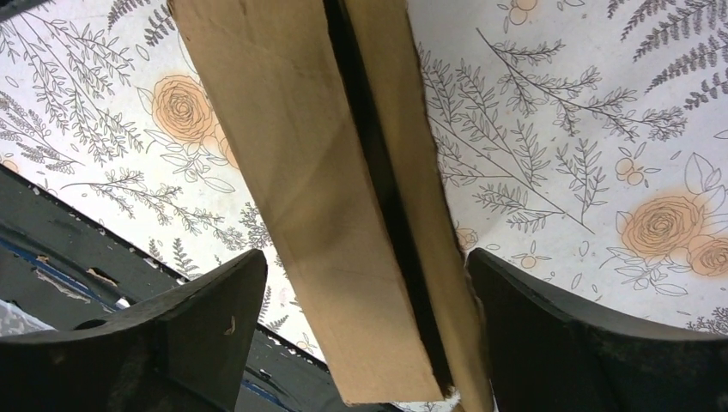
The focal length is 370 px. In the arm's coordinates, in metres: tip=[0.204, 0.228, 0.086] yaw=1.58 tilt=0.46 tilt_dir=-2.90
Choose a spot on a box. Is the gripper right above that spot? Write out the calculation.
Box: pixel (309, 189)
Where the gripper would land: (365, 255)
Gap right in the picture ≈ -0.015 m
Gap up in the picture ≈ 0.035 m
Picture right, in the arm's axes = (cos(yaw), sin(yaw)) = (cos(1.58), sin(1.58)) = (-0.009, 1.000)
Picture up, in the arm's axes = (-sin(yaw), cos(yaw)) = (-1.000, -0.009)
Move = gap right × picture right + gap up × picture up = -0.015 × (-0.009, 1.000) + 0.035 × (-1.000, -0.009) = (-0.035, -0.015) m
Goal = tip + move = (0.204, 0.228) + (-0.035, -0.015) = (0.169, 0.213) m
Length of the move = √((-0.035)² + (-0.015)²) = 0.038 m
Lined up (within 0.02 m)? 0.038 ≥ 0.02, so no
